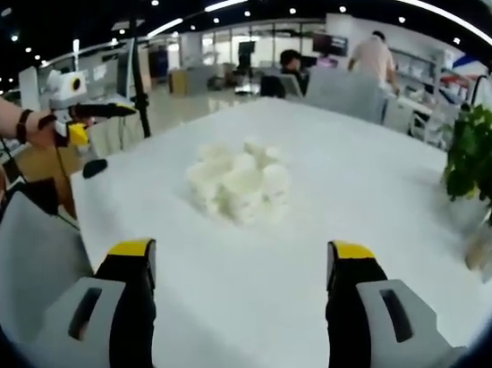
Tell me how wide the white paper cup at pixel (242, 185) is.
Options: 11.4cm | 6.6cm
6.6cm
i need the depth for the white paper cup at pixel (242, 185)
Options: 16.0cm | 31.3cm
31.3cm
How long do you think the white paper cup at pixel (242, 185) is?
Options: 9.9cm | 3.8cm | 6.1cm
9.9cm
